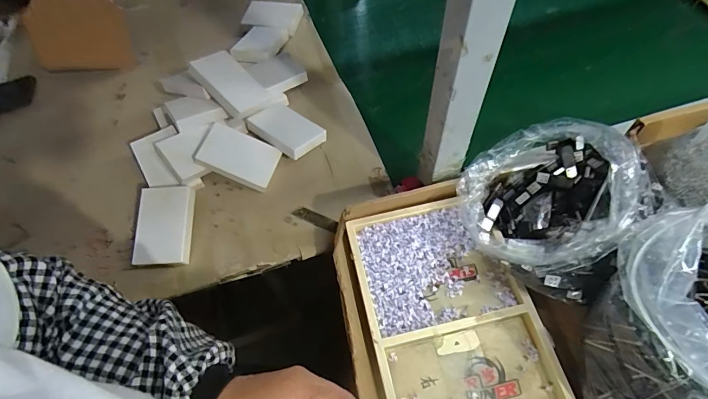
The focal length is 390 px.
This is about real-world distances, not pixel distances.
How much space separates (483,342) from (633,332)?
165 millimetres

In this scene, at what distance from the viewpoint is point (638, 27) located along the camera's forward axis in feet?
2.37

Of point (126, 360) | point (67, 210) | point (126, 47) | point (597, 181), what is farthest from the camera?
point (126, 47)

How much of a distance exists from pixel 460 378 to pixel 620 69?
606mm

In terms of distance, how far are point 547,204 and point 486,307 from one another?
155 millimetres

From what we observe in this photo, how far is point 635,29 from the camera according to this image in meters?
0.72

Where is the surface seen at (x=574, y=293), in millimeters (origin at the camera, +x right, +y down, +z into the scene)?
(248, 106, 440)

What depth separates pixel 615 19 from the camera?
73.8cm

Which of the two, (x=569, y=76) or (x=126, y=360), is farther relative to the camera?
(x=569, y=76)

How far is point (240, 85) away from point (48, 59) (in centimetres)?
44.2

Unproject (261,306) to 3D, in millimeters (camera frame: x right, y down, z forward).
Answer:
(-193, 221, 811)

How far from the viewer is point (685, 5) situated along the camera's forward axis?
0.74m

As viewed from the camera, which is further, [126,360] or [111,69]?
[111,69]

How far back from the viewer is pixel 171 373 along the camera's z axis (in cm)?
27.4

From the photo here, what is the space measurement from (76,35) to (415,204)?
0.71m

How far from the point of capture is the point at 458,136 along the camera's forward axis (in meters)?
0.45

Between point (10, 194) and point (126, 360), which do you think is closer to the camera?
point (126, 360)

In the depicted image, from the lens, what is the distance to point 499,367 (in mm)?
452

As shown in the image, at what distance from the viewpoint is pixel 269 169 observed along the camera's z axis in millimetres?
620

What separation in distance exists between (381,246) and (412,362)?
5.75 inches

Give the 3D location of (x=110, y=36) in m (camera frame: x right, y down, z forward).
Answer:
(-0.461, -0.309, 0.739)

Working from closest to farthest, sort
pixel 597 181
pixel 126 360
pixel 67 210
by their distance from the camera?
1. pixel 126 360
2. pixel 597 181
3. pixel 67 210

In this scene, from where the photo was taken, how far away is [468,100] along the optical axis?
0.40 m
